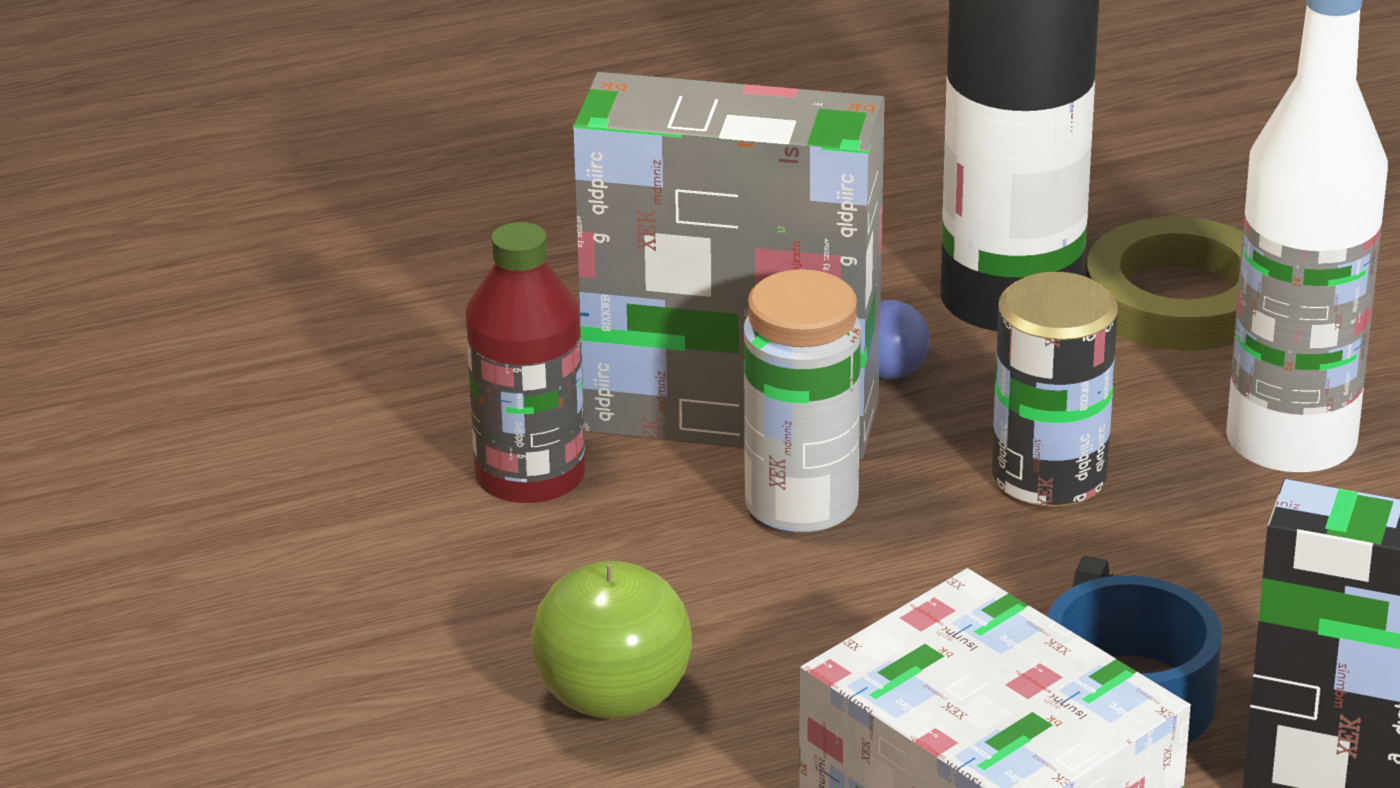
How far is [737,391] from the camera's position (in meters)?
2.110

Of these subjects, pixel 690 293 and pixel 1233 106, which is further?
pixel 1233 106

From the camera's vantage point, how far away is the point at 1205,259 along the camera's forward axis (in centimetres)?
228.1

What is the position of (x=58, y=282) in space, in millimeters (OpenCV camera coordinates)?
(-401, -70, 2289)

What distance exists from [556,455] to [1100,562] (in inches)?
12.43

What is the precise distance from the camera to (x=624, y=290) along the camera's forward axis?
2.085 metres

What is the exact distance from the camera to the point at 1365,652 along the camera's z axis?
70.33 inches

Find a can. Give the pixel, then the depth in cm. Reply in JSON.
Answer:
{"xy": [1053, 389], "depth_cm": 202.9}

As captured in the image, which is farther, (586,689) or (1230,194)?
(1230,194)

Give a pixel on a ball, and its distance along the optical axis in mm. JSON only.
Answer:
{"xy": [901, 340], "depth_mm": 2158}

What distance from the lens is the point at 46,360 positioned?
87.24 inches

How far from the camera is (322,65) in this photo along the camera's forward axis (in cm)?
251.4

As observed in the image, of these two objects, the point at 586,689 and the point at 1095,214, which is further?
the point at 1095,214

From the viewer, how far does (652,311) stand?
2090mm

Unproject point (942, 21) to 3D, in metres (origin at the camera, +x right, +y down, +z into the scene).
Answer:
(0.169, -0.260, 2.556)

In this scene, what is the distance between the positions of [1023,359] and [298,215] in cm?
55.3

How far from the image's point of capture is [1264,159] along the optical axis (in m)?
2.017

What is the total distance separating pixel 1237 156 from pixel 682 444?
1.592ft

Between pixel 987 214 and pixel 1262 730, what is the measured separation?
46.2 cm
